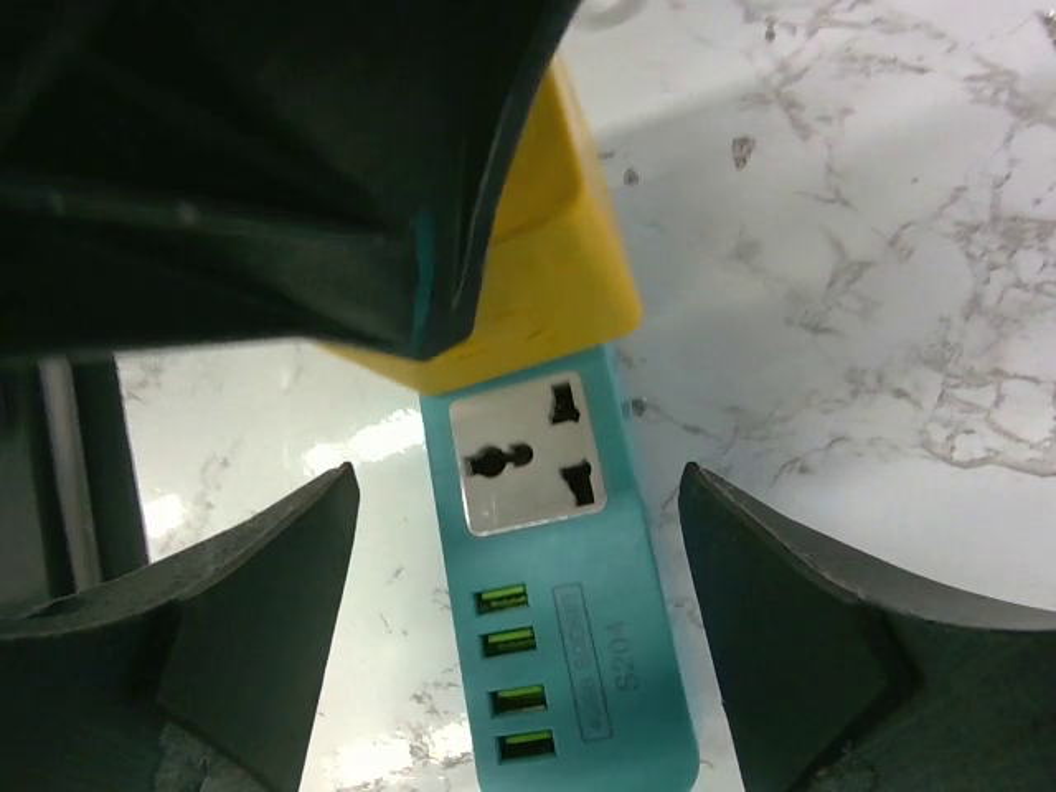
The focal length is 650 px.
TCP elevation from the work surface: 4.0 centimeters
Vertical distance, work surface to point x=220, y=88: 14.4 centimeters
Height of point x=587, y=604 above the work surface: 3.9 centimeters
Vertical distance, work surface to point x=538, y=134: 9.6 centimeters
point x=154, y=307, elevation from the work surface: 12.7 centimeters
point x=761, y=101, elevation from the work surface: 0.0 centimeters
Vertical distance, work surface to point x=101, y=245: 13.4 centimeters
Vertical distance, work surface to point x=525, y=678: 4.0 centimeters
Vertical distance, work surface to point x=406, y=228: 11.8 centimeters
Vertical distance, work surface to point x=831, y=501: 0.0 centimeters
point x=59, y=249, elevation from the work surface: 13.7 centimeters
